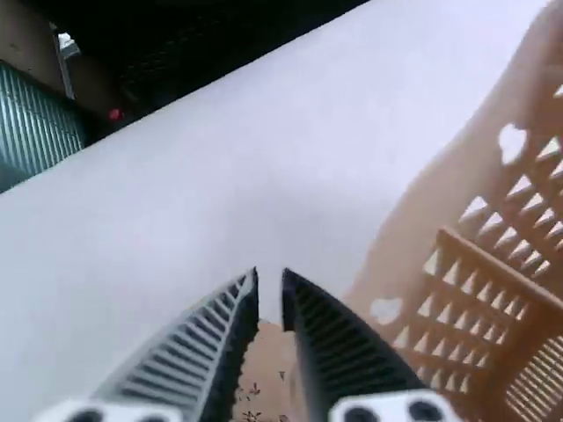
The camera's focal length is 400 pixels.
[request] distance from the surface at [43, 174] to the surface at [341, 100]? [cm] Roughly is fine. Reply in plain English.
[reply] The real-world distance between the surface at [43, 174] and the surface at [341, 100] is approximately 29 cm.
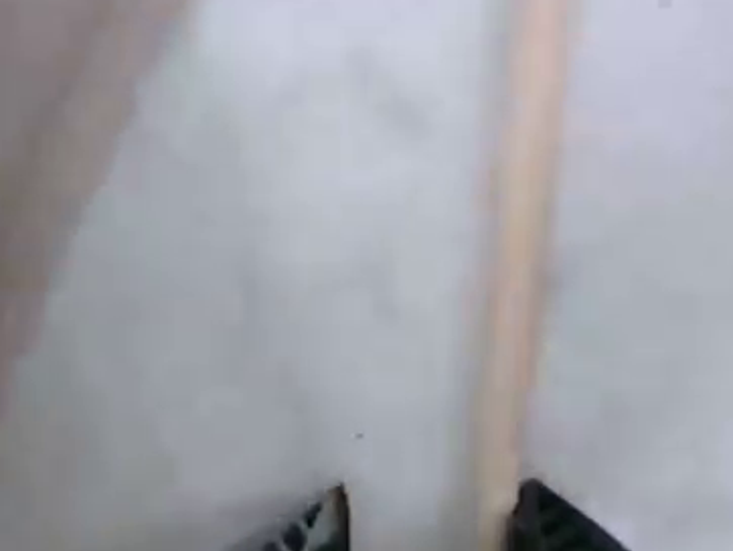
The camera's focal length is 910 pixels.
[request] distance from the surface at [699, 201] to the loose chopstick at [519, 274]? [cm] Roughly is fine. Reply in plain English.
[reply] The real-world distance between the surface at [699, 201] and the loose chopstick at [519, 274] is approximately 3 cm.
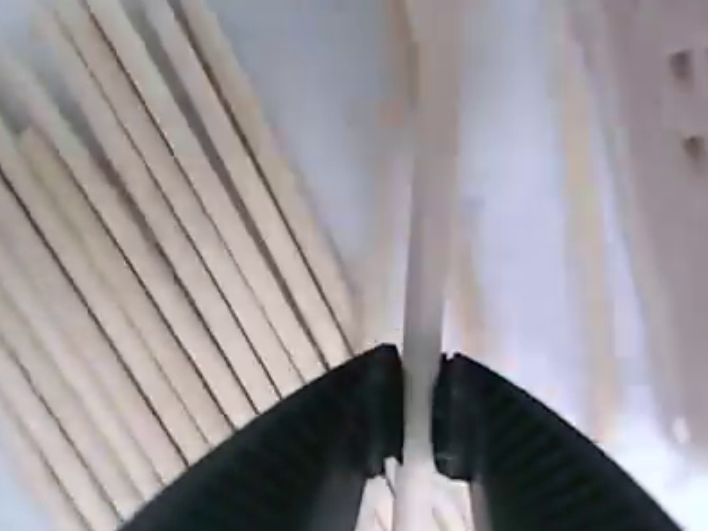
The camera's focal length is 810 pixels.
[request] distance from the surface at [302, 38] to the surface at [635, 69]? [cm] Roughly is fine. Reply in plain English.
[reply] The real-world distance between the surface at [302, 38] and the surface at [635, 69] is approximately 7 cm.
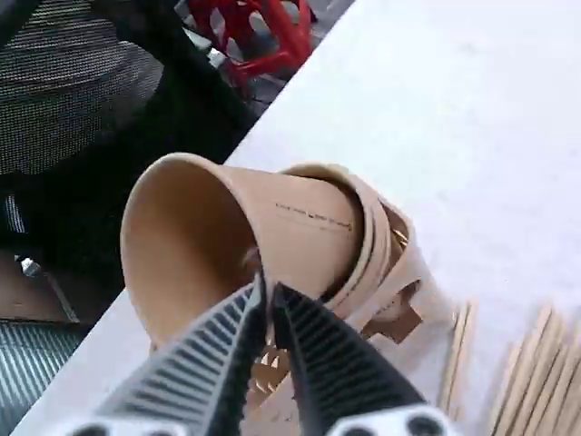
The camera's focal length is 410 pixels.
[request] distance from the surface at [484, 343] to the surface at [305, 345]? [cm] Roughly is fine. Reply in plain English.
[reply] The real-world distance between the surface at [484, 343] and the surface at [305, 345] is approximately 23 cm.
